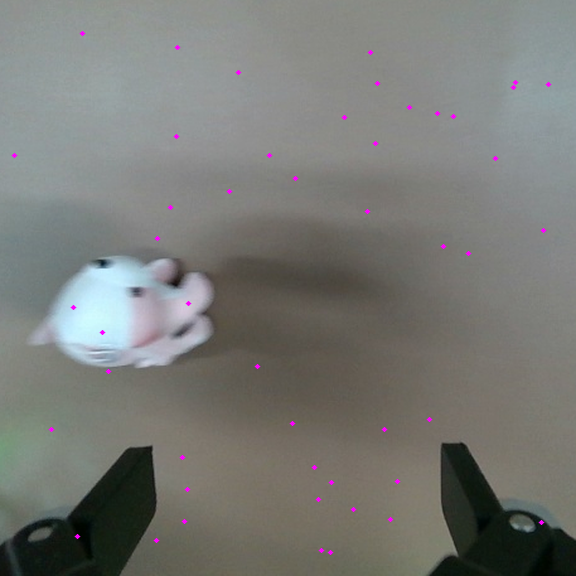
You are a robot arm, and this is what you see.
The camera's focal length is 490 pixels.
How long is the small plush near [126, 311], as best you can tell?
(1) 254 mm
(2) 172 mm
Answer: 2
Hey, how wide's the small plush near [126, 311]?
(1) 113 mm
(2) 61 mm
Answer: 1
